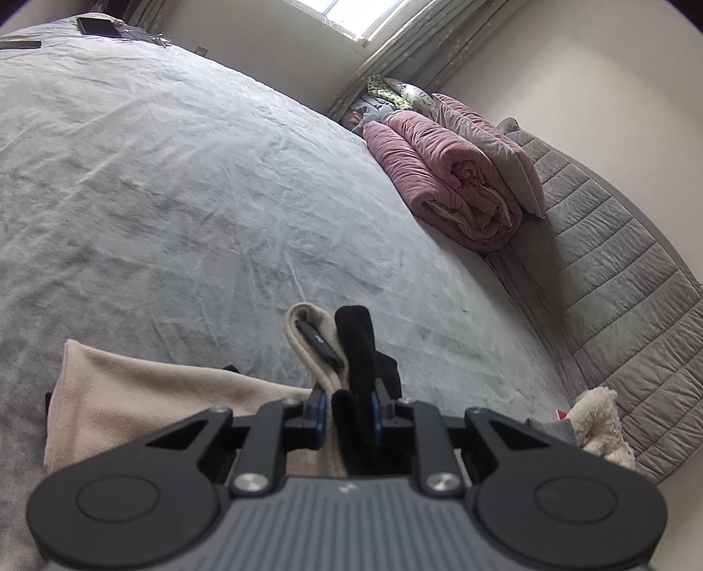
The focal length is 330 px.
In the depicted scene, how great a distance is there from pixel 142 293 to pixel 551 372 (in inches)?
40.79

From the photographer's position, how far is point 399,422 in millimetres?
99

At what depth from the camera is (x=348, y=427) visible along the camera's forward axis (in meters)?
0.128

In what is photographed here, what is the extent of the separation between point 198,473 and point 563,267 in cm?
129.5

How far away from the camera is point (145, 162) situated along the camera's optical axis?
0.347 m

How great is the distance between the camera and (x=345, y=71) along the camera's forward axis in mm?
1951

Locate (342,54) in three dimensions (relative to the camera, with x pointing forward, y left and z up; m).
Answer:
(1.853, 0.025, 1.844)

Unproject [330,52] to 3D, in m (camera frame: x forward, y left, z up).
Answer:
(1.828, 0.113, 1.837)

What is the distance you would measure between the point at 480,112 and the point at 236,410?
2.261 m

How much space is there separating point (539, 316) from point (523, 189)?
46.6 centimetres

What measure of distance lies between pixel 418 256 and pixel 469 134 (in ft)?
2.329

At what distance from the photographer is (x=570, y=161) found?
115.1 centimetres

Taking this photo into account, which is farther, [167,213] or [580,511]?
[167,213]

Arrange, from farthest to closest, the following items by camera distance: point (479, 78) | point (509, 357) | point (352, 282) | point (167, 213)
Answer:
point (479, 78) > point (509, 357) > point (352, 282) > point (167, 213)

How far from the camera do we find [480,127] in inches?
41.63

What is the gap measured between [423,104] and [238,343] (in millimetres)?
1844

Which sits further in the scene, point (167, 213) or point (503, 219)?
point (503, 219)

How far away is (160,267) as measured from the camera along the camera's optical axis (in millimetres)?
273

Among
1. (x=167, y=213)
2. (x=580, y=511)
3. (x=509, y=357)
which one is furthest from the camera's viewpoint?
(x=509, y=357)

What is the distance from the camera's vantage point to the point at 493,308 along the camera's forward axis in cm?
88.3

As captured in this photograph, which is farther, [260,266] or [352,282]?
[352,282]

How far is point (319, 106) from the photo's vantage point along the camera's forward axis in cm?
210.8

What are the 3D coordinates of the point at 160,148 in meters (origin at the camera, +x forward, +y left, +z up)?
(0.390, 0.277, 0.239)
